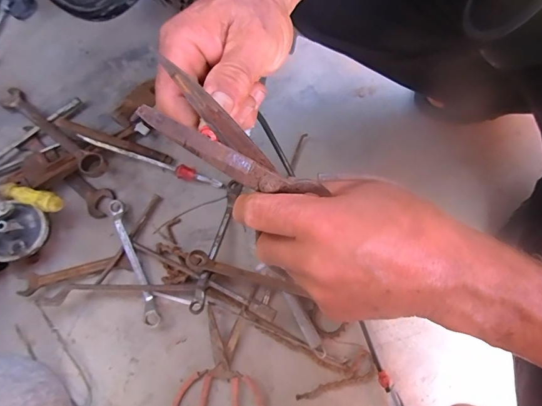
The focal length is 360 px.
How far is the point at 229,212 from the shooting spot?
2.057ft

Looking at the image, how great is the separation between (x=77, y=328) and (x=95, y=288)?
2.93 inches

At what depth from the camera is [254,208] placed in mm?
216

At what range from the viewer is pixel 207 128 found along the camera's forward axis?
0.204 m

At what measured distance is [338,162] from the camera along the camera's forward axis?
2.095ft

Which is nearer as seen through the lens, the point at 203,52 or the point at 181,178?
the point at 203,52

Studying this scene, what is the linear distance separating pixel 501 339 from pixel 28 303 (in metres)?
0.693

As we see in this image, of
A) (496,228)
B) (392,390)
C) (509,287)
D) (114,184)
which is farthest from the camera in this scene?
(114,184)

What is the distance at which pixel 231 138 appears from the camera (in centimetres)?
20.6

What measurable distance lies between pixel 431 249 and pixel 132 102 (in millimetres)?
612

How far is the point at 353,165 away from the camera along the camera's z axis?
2.090 feet

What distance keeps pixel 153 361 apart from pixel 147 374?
0.069 feet

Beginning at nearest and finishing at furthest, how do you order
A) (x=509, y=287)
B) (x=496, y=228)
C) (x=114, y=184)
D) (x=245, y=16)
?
(x=509, y=287) → (x=245, y=16) → (x=496, y=228) → (x=114, y=184)

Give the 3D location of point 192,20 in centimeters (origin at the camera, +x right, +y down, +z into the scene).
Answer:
(-4.5, -10.7, 21.4)

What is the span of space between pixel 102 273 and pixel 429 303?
0.570 meters

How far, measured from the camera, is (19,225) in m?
0.627

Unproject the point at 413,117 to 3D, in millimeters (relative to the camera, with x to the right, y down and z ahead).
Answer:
(273, -163, 658)

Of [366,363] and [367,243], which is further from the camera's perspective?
[366,363]

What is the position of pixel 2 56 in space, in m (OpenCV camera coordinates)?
(-0.536, -0.295, 0.769)

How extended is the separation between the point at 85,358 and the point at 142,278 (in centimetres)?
15.2

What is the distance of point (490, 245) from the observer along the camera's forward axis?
18.7 cm

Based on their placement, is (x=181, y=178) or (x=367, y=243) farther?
(x=181, y=178)

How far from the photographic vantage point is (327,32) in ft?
1.289
